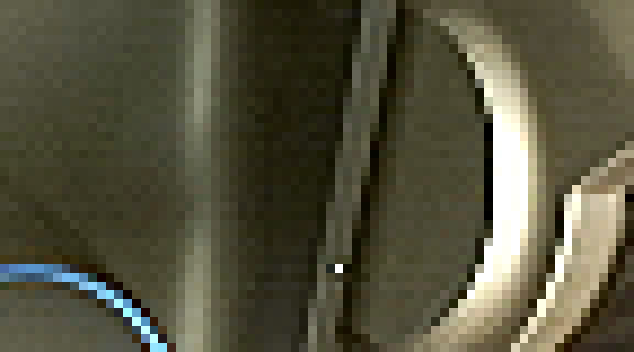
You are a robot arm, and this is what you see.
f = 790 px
Operator: Depth of the surface at column 374, row 233 from the viewer? Use cm. Round it.
Robot: 24cm.
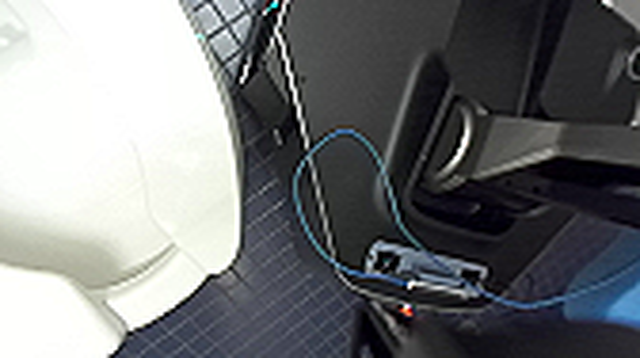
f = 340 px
Operator: Depth of the surface at column 539, row 161 from the viewer? Use cm. Round it.
Robot: 33cm.
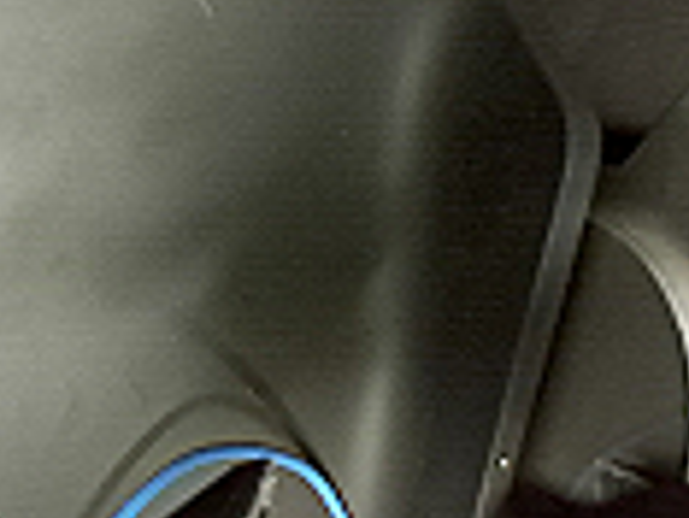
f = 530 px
Operator: Depth of the surface at column 350, row 132 from the viewer? Use cm. Round it.
Robot: 16cm.
